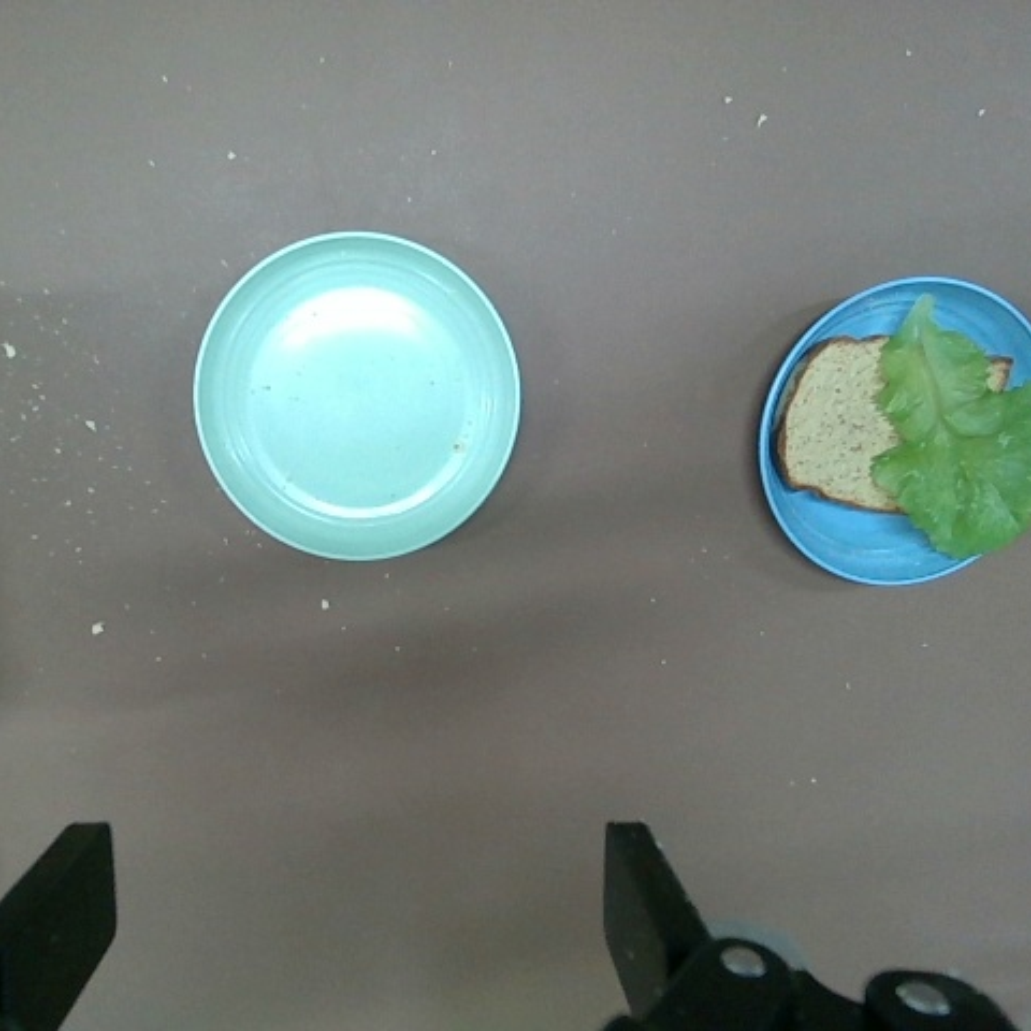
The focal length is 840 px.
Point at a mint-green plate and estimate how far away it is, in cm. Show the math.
Pixel: (359, 396)
Endpoints: (194, 396), (520, 396)
Size in the image = 520 - 194 = 326 px
Real size ≈ 19.9 cm
Distance from the camera = focal length · real size / size in the image = 840 · 19.9 / 326 = 51.3 cm
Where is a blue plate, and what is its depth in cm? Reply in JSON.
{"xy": [883, 553], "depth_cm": 55.8}
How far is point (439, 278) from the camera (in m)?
0.500
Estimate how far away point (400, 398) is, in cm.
52.5
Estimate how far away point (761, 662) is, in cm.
58.0
